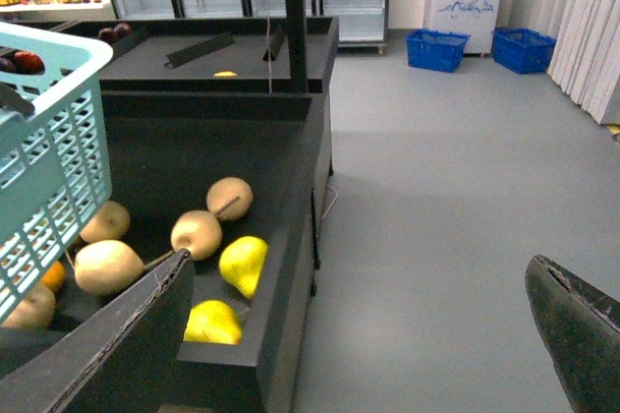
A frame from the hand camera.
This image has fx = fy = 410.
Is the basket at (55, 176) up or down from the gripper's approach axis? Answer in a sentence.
For pointing at the basket at (55, 176), the required vertical shift in gripper coordinates is down.
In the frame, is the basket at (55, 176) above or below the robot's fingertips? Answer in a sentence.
In the frame, the basket at (55, 176) is above the robot's fingertips.
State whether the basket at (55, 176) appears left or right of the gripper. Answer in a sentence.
In the photo, the basket at (55, 176) is found to the left of the gripper.
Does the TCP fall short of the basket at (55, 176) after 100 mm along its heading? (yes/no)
yes
